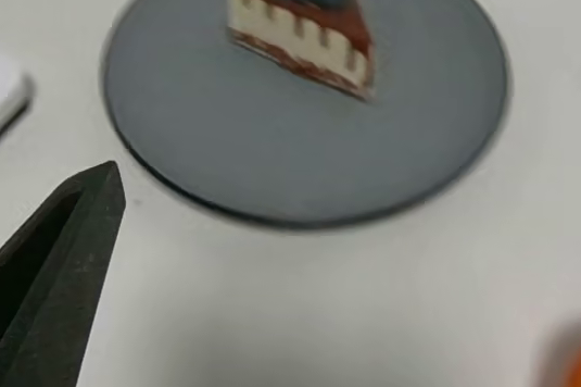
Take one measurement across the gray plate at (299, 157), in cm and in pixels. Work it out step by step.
Actual span ~ 23.5 cm
Edge pixels: (103, 80), (506, 80)
Span in pixels = 506 - 103 = 403 px
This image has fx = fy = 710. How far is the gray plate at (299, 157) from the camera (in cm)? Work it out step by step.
Depth = focal length * actual span / span in pixels = 710 * 23.5 / 403 = 41.4 cm
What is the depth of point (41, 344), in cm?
9.2
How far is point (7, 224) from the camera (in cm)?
35.4
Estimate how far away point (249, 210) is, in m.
0.36
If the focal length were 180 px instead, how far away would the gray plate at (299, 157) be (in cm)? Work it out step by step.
Depth = focal length * actual span / span in pixels = 180 * 23.5 / 403 = 10.5 cm
